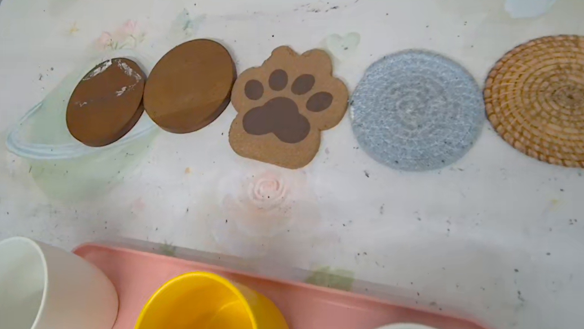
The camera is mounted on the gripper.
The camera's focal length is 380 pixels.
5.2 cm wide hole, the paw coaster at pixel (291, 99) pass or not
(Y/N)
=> N
